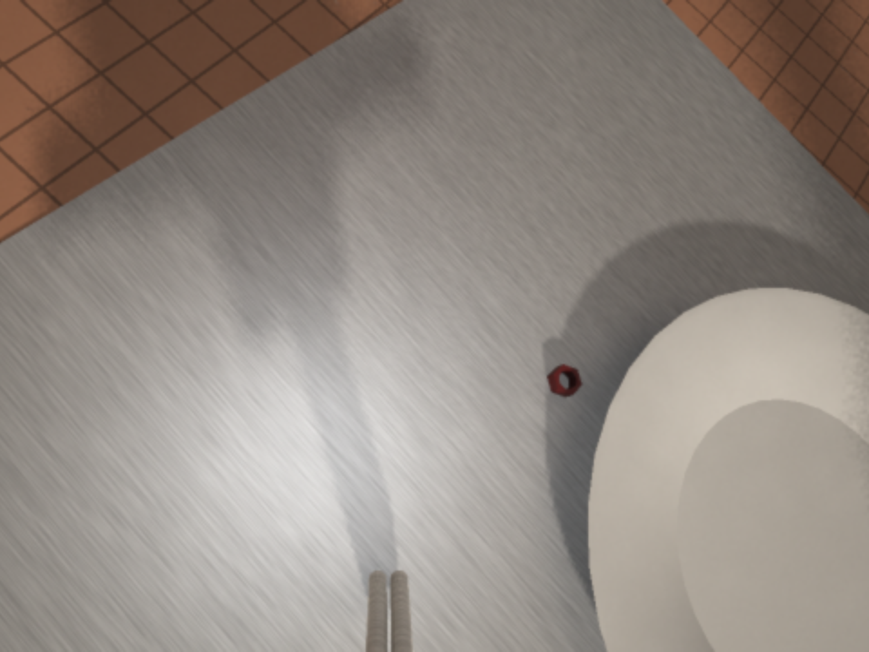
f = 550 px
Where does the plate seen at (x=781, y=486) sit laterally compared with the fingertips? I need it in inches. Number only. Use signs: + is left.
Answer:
-5.6
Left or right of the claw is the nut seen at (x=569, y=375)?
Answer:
right
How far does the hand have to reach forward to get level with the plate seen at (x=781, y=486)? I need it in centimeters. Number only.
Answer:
4.2
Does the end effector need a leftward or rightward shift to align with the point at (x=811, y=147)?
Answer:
right
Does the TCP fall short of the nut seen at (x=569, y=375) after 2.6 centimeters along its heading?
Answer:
Yes
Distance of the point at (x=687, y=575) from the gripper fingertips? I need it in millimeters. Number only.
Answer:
101
